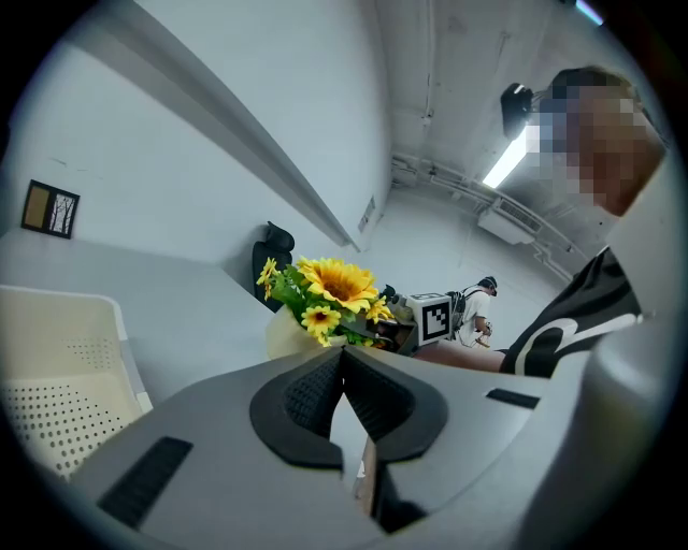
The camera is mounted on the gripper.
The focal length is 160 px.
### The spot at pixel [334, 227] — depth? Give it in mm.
Looking through the camera, the spot at pixel [334, 227] is about 1912 mm away.

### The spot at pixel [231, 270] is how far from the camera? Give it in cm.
In this image, the depth of the spot at pixel [231, 270] is roughly 93.0 cm.

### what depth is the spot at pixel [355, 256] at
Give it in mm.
In this image, the depth of the spot at pixel [355, 256] is roughly 2902 mm.

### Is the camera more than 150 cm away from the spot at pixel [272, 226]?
Nope.

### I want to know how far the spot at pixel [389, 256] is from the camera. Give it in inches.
From where the picture was taken, the spot at pixel [389, 256] is about 112.9 in away.

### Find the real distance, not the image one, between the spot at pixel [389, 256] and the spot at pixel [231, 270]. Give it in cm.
Measured in 3D, the distance from the spot at pixel [389, 256] to the spot at pixel [231, 270] is 251.3 cm.

